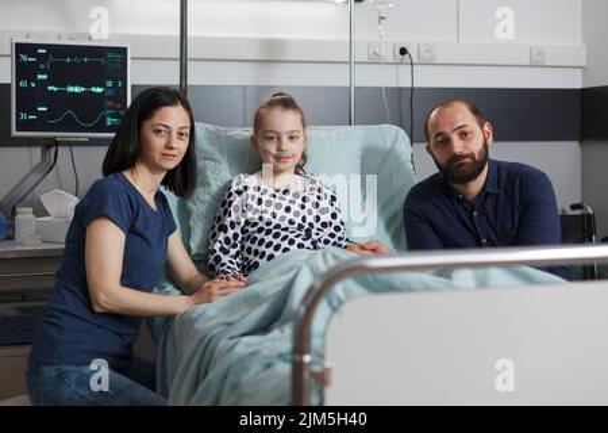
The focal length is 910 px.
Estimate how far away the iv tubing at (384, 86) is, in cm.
393.8
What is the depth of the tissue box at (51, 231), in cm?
308.6
